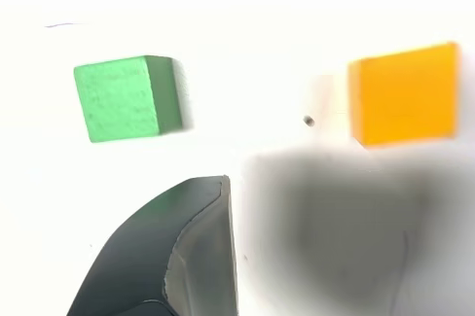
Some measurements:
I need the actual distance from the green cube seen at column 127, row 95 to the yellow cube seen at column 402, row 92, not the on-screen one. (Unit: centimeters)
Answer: 12.9 centimeters
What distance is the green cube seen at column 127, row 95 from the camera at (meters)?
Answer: 0.189 meters
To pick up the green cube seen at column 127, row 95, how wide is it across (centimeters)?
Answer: 5.2 centimeters
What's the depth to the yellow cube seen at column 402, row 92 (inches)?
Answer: 6.6 inches
